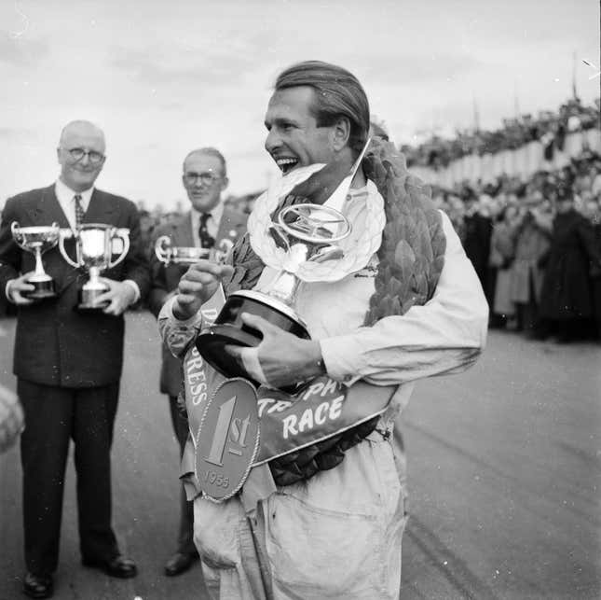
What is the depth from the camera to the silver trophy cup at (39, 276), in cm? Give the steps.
Edge pixels: (35, 225), (33, 300)
Actual size across the view ~ 33.9 cm
Apparent size = sqrt((35 - 33)**2 + (300 - 225)**2) = 75 px
Focal length ~ 830 px
Depth = focal length * actual size / apparent size = 830 * 33.9 / 75 = 375.2 cm
